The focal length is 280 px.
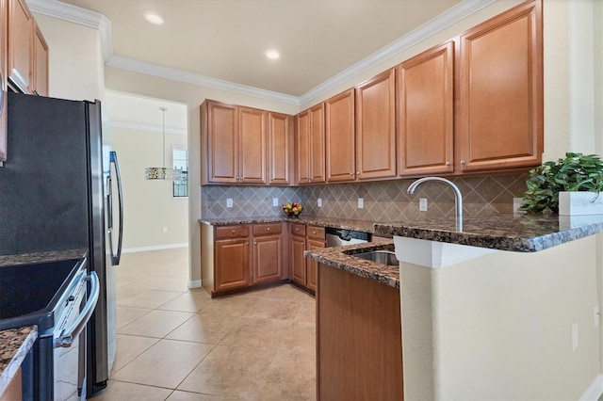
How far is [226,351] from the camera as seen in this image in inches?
87.4

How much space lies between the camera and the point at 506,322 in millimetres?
997

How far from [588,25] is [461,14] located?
92 centimetres

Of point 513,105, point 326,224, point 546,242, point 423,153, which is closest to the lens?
point 546,242

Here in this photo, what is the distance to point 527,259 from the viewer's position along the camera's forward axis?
1105 millimetres

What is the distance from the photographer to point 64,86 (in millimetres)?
2375

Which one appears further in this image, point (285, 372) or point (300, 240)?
point (300, 240)

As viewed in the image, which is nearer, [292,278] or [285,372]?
[285,372]

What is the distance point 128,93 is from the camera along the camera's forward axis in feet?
10.9

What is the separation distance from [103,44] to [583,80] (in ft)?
12.8

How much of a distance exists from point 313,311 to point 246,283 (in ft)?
3.27

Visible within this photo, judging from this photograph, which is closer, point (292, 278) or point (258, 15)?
point (258, 15)

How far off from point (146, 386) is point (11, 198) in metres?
1.39

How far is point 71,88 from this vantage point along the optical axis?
240 cm

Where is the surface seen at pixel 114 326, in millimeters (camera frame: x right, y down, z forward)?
(-1426, 959, 2119)

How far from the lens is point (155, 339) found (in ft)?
7.97

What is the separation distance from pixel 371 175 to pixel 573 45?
66.1 inches

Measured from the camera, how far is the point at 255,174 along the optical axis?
3859mm

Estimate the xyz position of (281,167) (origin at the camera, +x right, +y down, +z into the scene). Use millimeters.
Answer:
(-298, -491, 4082)

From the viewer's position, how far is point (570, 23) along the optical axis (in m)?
1.63

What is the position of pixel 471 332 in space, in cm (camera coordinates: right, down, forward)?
(52, 41, 85)

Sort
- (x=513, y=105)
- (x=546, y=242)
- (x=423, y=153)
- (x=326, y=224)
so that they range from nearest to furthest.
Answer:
(x=546, y=242) → (x=513, y=105) → (x=423, y=153) → (x=326, y=224)

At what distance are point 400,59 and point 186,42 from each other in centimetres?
227
